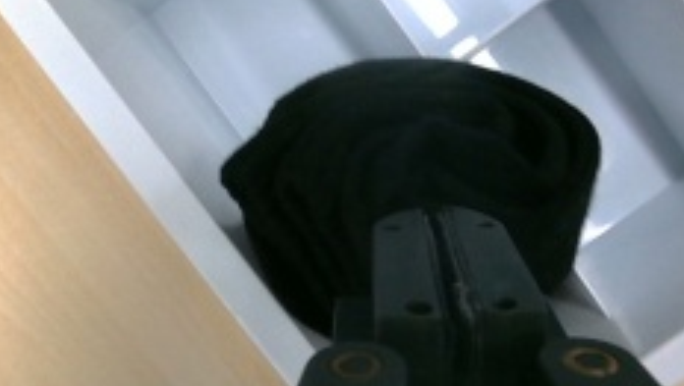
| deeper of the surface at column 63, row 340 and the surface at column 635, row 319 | the surface at column 63, row 340 |
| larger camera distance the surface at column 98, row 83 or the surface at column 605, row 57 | the surface at column 605, row 57 |
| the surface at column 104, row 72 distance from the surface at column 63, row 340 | 12.4 centimeters |
